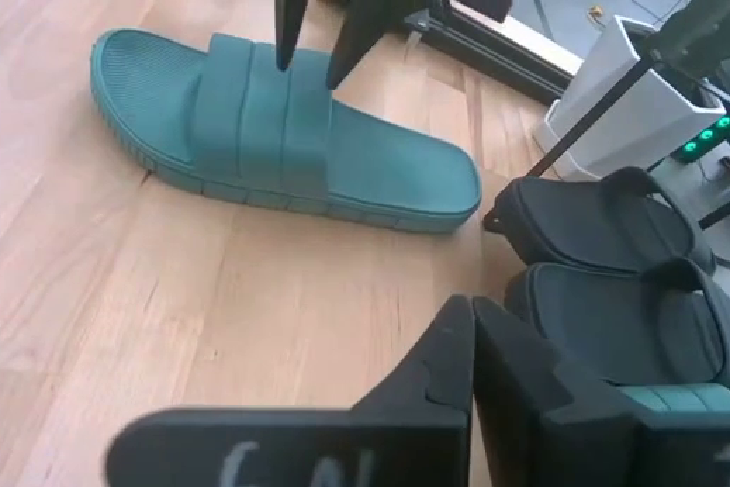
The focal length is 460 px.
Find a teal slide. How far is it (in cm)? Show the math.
Pixel: (387, 168)
Opposite edges: (92, 92), (474, 163)
Span in pixels = sqrt((474 - 92)^2 + (163 - 92)^2) = 389 px
Real span ≈ 25.0 cm
Depth = focal length * real span / span in pixels = 460 * 25.0 / 389 = 29.6 cm
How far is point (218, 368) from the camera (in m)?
0.23
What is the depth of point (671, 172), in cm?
295.1
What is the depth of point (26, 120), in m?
0.24
